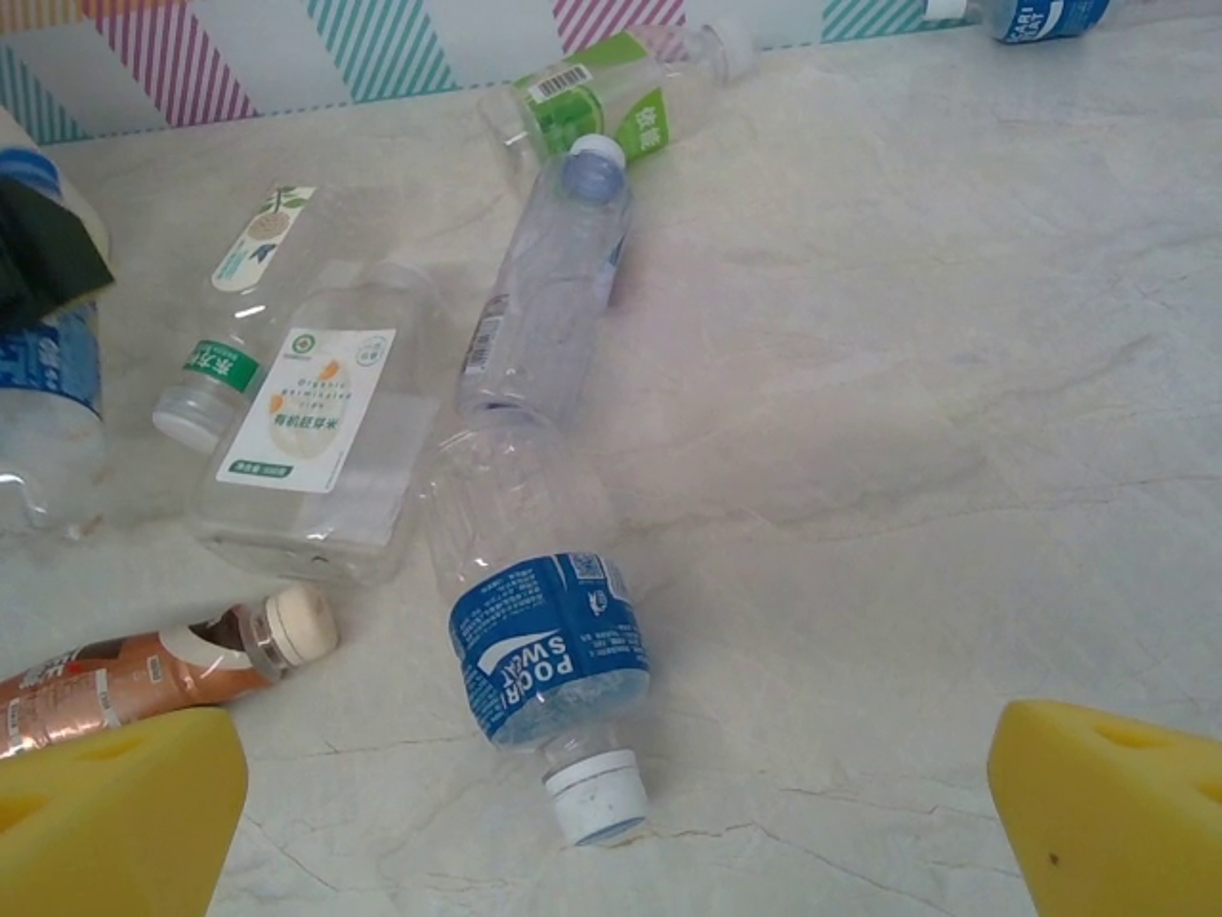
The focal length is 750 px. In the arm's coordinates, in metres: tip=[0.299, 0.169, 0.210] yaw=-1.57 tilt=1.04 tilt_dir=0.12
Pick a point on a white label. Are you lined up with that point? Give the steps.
White label: at (316, 430)
Where the gripper would land, going straight down: (728, 870)
Error right in the picture ≈ -0.161 m
Error up in the picture ≈ 0.171 m
Picture right, in the arm's axes = (cos(yaw), sin(yaw)) = (cos(-1.57), sin(-1.57)) = (0.001, -1.000)
Picture up, in the arm's axes = (-sin(yaw), cos(yaw)) = (1.000, 0.001)
Move = error right × picture right + error up × picture up = -0.161 × (0.001, -1.000) + 0.171 × (1.000, 0.001) = (0.171, 0.161) m
New position = tip + move = (0.299, 0.169) + (0.171, 0.161) = (0.470, 0.330) m
Distance to move = √(0.171² + 0.161²) = 0.235 m
Lined up (within 0.02 m)? 0.235 ≥ 0.02, so no
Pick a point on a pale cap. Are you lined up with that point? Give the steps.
Pale cap: at (598, 148)
Where the gripper would land, going straight down: (728, 870)
Error right in the picture ≈ -0.034 m
Error up in the picture ≈ 0.342 m
Picture right, in the arm's axes = (cos(yaw), sin(yaw)) = (cos(-1.57), sin(-1.57)) = (0.001, -1.000)
Picture up, in the arm's axes = (-sin(yaw), cos(yaw)) = (1.000, 0.001)
Move = error right × picture right + error up × picture up = -0.034 × (0.001, -1.000) + 0.342 × (1.000, 0.001) = (0.342, 0.034) m
New position = tip + move = (0.299, 0.169) + (0.342, 0.034) = (0.641, 0.203) m
Distance to move = √(0.342² + 0.034²) = 0.344 m
Lined up (within 0.02 m)? 0.344 ≥ 0.02, so no
